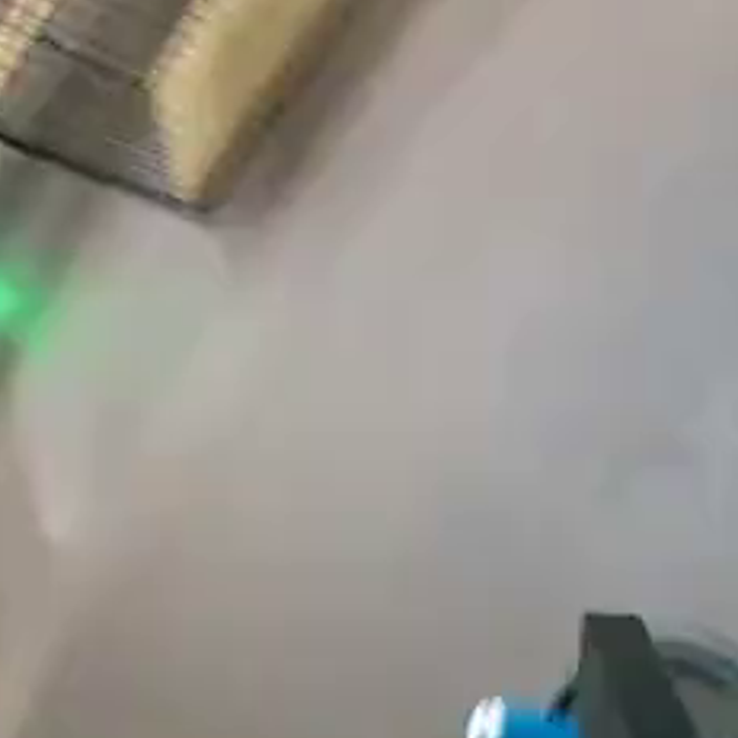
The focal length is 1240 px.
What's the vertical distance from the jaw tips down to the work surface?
9.8 in
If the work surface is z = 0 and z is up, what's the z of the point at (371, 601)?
0.0 in
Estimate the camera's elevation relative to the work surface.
13.4 in
